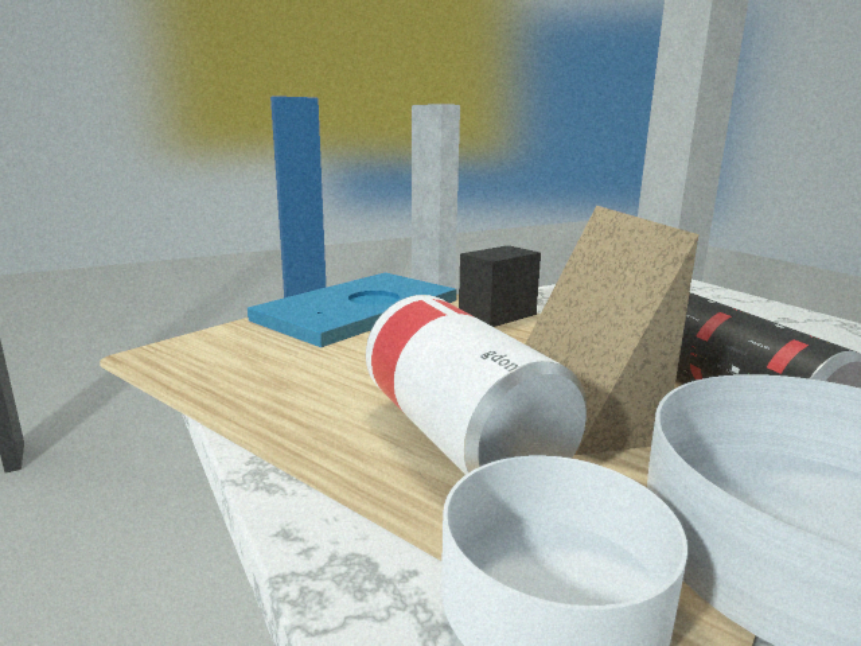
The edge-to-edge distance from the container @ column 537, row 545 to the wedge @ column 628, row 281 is 0.060 m.
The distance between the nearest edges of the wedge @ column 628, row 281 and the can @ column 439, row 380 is 0.021 m.
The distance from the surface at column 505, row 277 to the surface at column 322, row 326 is 0.154 m.
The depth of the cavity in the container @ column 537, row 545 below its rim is 0.031 m.
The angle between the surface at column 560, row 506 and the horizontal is 89 degrees.
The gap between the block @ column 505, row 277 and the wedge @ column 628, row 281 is 0.097 m.
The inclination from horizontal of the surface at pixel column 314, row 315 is 0 degrees.
